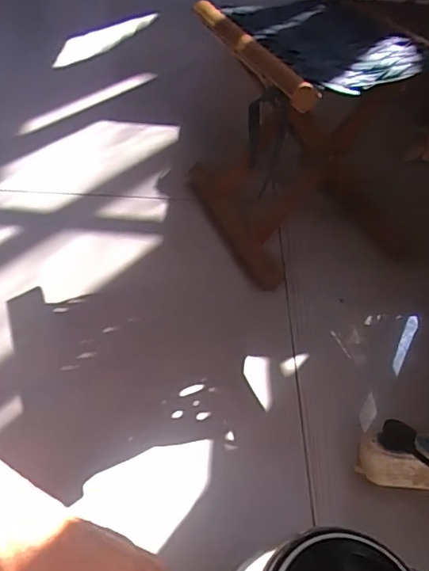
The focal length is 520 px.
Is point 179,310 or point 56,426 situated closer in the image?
point 56,426

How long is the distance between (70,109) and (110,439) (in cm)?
78.3

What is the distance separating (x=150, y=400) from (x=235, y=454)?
0.12 metres

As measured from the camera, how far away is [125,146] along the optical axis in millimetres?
1022

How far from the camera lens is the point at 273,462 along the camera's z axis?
1.808 feet

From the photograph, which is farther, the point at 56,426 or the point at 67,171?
the point at 67,171

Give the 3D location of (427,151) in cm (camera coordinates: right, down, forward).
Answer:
(41.1, -25.9, 99.9)

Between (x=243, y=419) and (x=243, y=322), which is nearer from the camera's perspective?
(x=243, y=419)

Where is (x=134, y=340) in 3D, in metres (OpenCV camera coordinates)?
(-0.102, 0.070, 0.670)

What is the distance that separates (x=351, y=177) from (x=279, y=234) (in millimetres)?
164

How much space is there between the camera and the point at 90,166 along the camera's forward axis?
3.137 ft

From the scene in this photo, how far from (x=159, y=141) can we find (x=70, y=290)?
0.42 metres

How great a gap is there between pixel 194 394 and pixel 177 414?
3.2 centimetres

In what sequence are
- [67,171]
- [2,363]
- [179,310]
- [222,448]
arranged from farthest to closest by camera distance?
[67,171] > [179,310] > [2,363] > [222,448]

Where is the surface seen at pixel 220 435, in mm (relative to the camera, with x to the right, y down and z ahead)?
(7, 163, 572)

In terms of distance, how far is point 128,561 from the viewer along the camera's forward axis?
31.7cm

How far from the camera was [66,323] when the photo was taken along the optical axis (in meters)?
0.69

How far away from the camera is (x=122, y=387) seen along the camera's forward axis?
614mm

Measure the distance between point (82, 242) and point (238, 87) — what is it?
1.980 ft

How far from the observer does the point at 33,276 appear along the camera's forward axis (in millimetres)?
737

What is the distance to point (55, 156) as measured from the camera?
3.172ft

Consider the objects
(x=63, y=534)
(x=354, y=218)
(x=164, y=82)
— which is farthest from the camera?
(x=164, y=82)

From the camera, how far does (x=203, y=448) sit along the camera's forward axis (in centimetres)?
56.2
